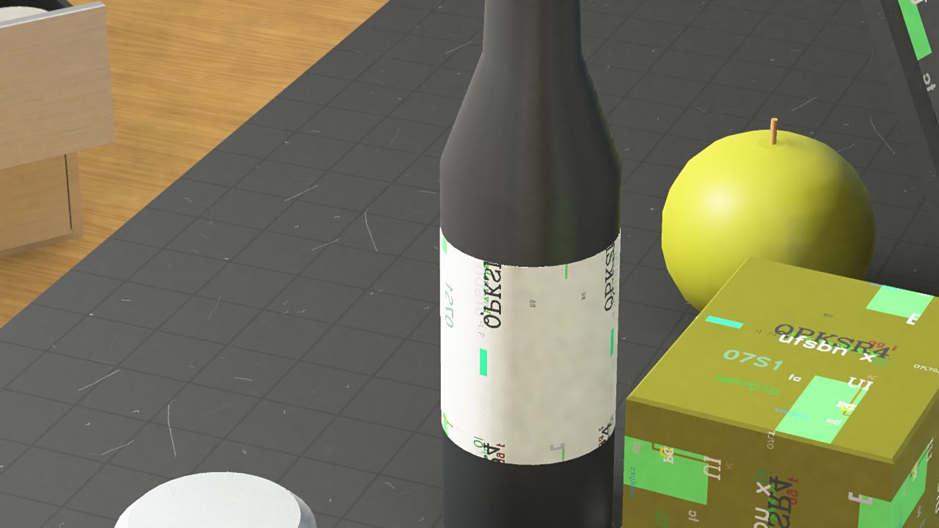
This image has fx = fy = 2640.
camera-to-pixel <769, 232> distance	1000 mm
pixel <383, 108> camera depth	1240 mm
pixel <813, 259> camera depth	1003 mm
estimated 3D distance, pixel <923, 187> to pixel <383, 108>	378 mm
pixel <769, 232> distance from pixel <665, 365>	419 mm
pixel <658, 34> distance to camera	1320 mm
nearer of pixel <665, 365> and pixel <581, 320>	pixel <665, 365>
